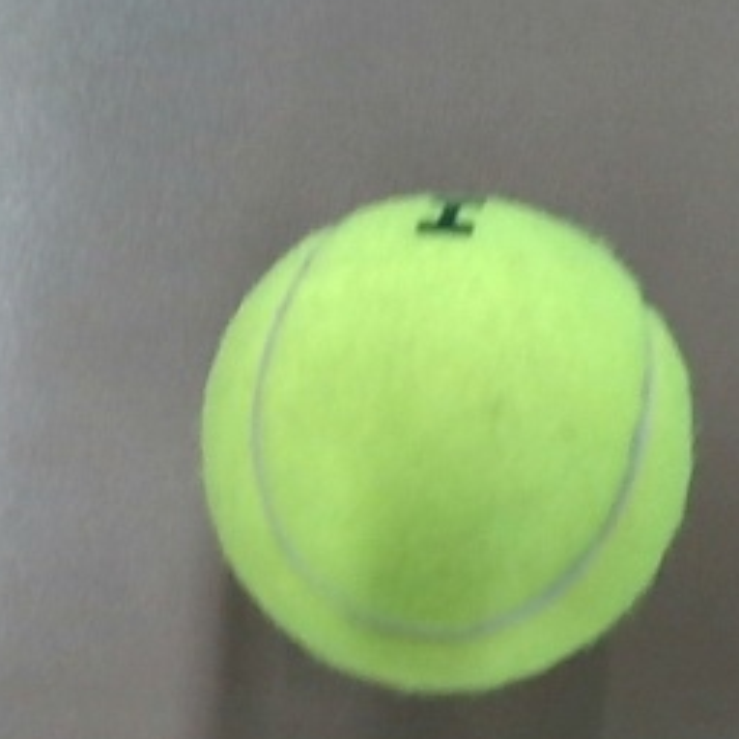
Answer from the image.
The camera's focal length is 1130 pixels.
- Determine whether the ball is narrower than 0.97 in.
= No.
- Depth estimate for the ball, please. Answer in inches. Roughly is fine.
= 5
